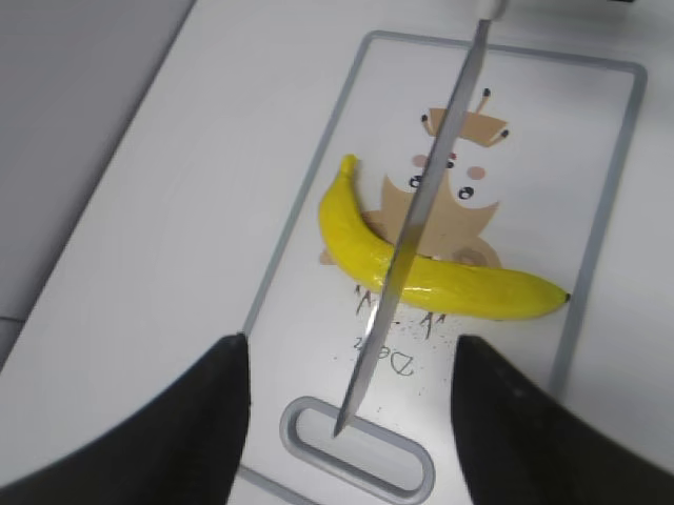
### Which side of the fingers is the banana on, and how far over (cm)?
right by 6.1 cm

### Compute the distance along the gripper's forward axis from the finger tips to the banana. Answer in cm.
approx. 20.6 cm

